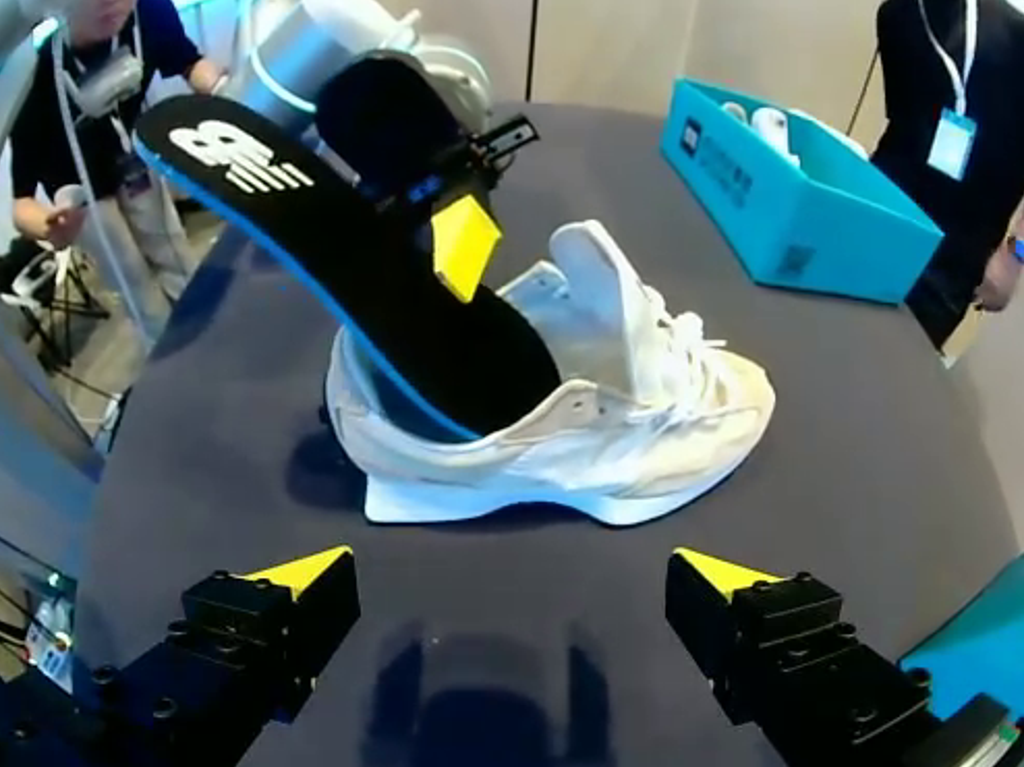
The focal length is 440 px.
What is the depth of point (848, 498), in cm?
27.6
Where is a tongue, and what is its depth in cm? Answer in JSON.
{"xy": [602, 280], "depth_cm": 19.0}
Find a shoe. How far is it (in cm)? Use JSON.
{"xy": [658, 411], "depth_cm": 20.2}
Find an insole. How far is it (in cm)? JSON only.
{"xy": [469, 363], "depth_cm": 17.7}
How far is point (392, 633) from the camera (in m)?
0.217
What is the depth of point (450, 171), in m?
0.204
